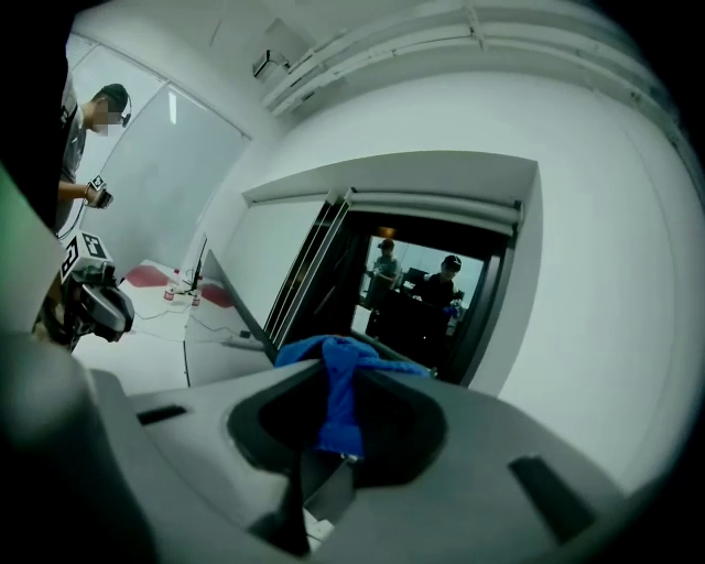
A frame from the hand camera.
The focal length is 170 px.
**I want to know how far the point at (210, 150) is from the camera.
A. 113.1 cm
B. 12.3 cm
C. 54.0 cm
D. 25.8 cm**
A

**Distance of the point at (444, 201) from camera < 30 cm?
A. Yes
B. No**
B

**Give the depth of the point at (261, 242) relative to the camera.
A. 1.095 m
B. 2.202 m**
A

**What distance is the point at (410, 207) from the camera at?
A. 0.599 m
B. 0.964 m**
A

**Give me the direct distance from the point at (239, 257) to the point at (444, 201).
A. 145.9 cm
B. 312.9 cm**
A

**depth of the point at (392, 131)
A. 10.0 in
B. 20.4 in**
B

